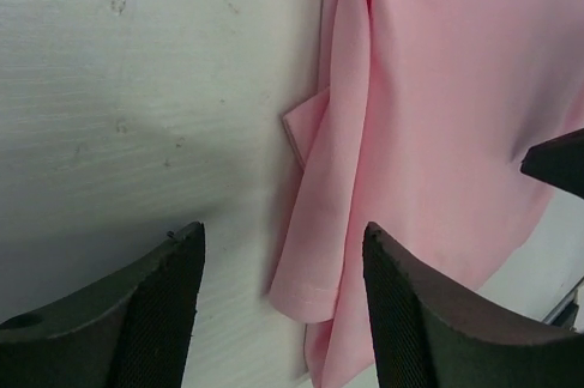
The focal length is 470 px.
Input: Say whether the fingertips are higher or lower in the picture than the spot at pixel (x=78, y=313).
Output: Higher.
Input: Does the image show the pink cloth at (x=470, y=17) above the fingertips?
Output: Yes.
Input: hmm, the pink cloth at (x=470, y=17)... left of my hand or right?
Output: Right.
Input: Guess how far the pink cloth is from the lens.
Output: 182 mm.
